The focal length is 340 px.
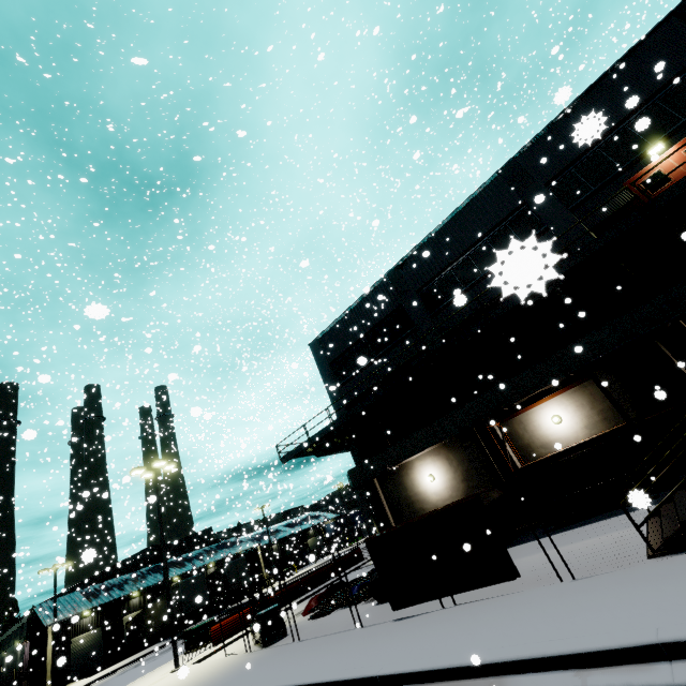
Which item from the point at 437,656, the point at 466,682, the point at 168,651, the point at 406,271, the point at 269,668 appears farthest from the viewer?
the point at 168,651

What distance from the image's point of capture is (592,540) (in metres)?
9.56

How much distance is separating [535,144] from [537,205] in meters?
3.30

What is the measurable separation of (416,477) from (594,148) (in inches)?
708

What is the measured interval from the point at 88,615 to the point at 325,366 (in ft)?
142

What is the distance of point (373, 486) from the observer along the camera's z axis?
20.5 metres

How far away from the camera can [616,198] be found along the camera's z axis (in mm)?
14484

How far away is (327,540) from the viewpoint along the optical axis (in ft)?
239

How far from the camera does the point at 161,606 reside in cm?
3538

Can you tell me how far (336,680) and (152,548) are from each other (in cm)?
5150

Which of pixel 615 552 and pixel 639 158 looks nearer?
pixel 615 552

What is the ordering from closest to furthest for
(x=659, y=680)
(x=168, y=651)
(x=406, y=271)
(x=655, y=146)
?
(x=659, y=680) < (x=655, y=146) < (x=406, y=271) < (x=168, y=651)

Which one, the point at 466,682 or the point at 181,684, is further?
the point at 181,684

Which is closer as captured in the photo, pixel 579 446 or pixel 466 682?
pixel 466 682

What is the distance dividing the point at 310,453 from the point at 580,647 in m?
19.8

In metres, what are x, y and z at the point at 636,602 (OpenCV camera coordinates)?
(4.59, 4.07, 5.37)

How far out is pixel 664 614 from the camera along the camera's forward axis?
15.7 feet

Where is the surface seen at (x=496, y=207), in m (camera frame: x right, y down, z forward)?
(7.98, -7.04, 17.80)

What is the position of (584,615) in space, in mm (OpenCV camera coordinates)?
(3983, 4495, 5652)

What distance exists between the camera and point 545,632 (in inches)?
223

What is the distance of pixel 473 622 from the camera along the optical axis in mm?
7293

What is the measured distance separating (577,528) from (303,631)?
11025mm

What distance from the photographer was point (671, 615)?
4699 millimetres
